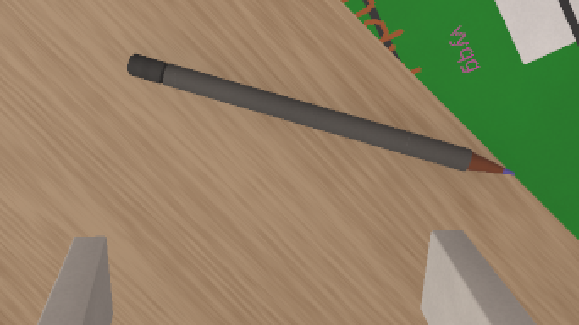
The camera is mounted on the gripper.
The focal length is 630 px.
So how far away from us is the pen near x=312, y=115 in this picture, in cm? The depth is 19.9 cm.
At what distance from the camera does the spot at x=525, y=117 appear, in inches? It's about 8.1 in away.
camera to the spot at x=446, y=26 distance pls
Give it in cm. Its depth is about 19.9 cm.
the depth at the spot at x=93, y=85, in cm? About 20.7 cm from the camera.
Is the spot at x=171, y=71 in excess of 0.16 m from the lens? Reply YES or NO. YES
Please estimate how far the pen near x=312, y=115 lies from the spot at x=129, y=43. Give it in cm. ~6.5 cm
